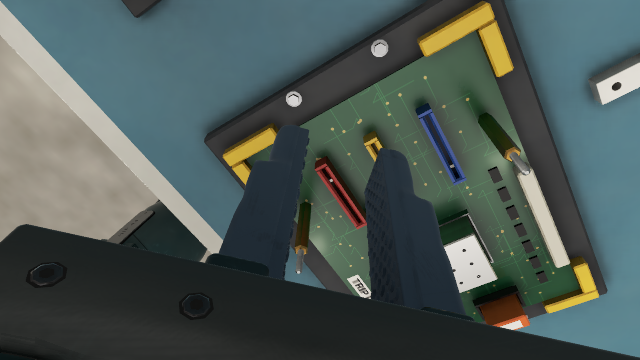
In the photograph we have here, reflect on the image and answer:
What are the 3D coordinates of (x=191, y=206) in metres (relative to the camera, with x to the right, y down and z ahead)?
(-0.100, 0.021, 0.318)

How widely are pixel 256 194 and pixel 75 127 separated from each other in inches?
53.48

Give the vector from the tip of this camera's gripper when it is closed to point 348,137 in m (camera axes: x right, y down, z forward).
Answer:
(0.012, -0.020, 0.112)

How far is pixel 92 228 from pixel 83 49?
1383 mm

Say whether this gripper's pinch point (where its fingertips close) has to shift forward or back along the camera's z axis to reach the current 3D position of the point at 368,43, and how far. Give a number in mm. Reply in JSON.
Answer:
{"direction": "forward", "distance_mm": 86}

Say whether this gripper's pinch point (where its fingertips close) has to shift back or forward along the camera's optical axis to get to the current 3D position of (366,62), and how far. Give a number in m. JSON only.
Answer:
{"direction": "forward", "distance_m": 0.091}

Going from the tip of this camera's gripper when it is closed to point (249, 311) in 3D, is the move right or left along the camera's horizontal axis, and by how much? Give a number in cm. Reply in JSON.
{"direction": "left", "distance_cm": 1.7}

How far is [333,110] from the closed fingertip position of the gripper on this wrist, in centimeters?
10.9

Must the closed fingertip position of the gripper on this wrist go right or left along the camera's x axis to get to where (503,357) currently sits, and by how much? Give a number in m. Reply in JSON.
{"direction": "right", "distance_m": 0.022}

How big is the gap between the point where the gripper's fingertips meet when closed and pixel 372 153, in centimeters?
10.8

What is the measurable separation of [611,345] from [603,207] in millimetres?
170

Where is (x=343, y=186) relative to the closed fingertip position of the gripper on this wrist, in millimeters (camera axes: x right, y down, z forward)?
(9, 11, 121)

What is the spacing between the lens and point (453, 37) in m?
0.23

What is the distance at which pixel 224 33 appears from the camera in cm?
24.9

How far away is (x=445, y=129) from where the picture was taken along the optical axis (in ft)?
0.85

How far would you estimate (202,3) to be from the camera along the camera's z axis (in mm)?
240

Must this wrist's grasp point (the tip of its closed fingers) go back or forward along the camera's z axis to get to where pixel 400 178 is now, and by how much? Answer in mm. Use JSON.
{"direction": "back", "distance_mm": 22}

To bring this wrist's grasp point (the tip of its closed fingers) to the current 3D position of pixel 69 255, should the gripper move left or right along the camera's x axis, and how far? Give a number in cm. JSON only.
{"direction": "left", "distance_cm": 4.3}

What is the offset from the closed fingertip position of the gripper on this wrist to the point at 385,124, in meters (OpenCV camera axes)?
(0.035, -0.028, 0.106)

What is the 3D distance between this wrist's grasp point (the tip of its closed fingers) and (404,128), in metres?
0.12
